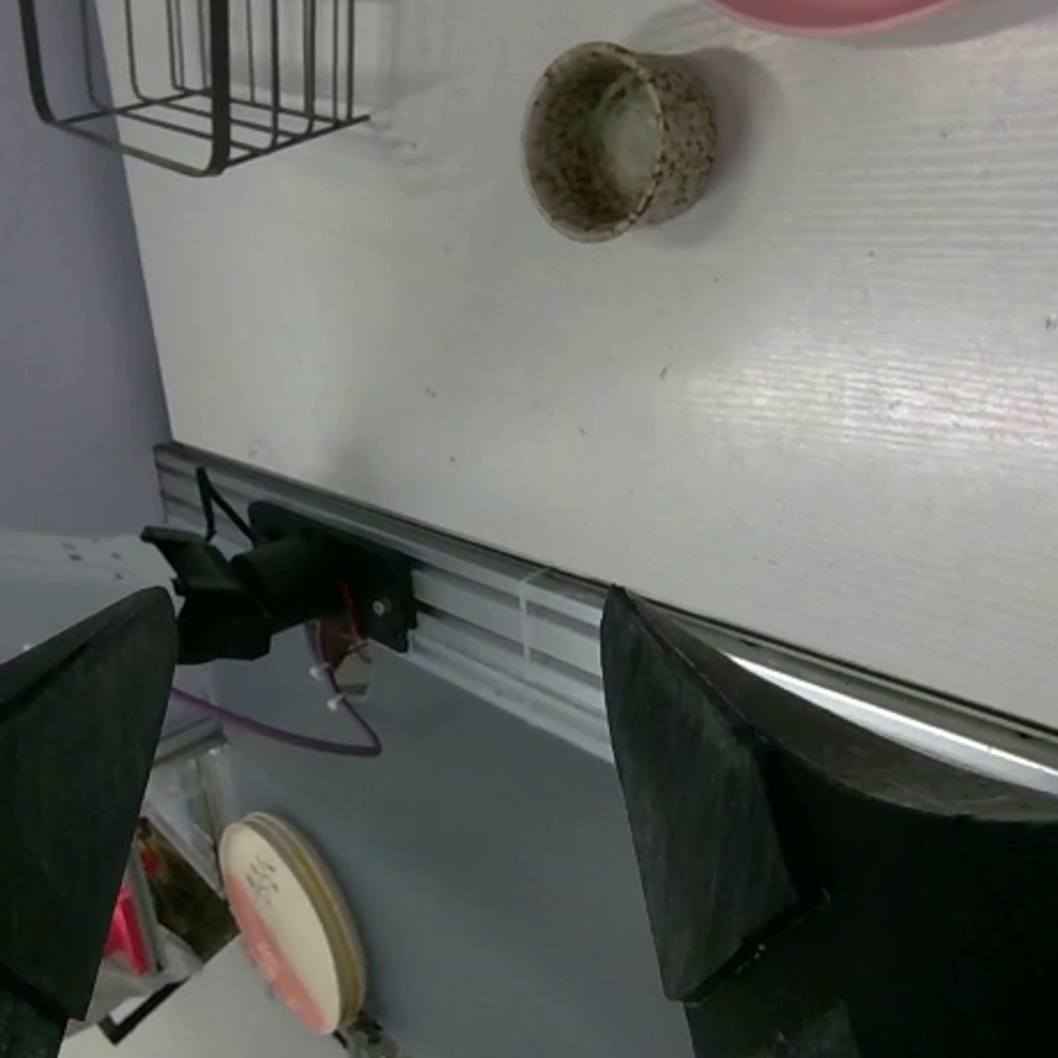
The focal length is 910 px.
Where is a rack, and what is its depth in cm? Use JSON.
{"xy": [217, 56], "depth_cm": 40.6}
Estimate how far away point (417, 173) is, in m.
0.484
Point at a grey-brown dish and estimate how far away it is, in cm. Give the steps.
Pixel: (619, 120)
Edges: (523, 141), (714, 141)
Apparent span = 714 − 523 = 191 px
Actual span ≈ 7.6 cm
Distance = focal length × actual span ÷ apparent span = 910 × 7.6 ÷ 191 = 36.2 cm
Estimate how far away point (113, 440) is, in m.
0.850
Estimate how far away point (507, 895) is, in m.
0.599
